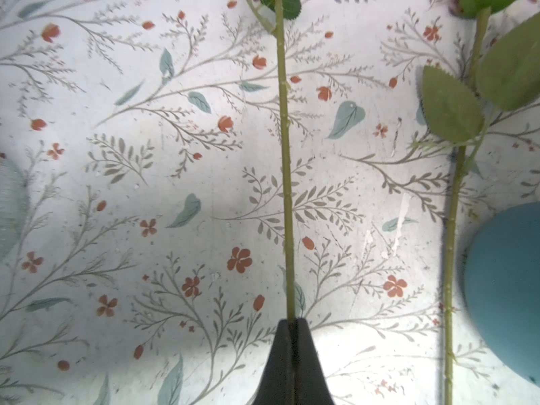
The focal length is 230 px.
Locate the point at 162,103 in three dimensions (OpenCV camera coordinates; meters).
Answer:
(-0.080, -0.070, 0.181)

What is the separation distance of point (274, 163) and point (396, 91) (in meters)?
0.104

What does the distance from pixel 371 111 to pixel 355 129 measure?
18 millimetres

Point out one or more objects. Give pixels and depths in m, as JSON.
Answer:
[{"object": "flower stem", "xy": [285, 158], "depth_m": 0.158}, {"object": "cloth", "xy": [142, 176], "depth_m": 0.174}]

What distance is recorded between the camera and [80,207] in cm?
17.6

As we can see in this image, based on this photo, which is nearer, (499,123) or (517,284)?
(517,284)

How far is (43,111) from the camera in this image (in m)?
0.192

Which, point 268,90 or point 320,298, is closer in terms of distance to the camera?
point 320,298

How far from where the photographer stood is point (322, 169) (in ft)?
0.523

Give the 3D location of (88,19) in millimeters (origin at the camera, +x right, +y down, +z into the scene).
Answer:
(-147, -140, 201)

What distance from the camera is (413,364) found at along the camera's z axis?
0.440 feet

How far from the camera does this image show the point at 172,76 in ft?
0.604

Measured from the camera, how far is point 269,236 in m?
0.157

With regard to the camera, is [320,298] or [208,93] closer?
[320,298]

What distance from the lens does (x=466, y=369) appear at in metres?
0.130

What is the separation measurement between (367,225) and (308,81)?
11.0cm

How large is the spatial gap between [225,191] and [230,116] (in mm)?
54

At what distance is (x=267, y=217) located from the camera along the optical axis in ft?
0.522
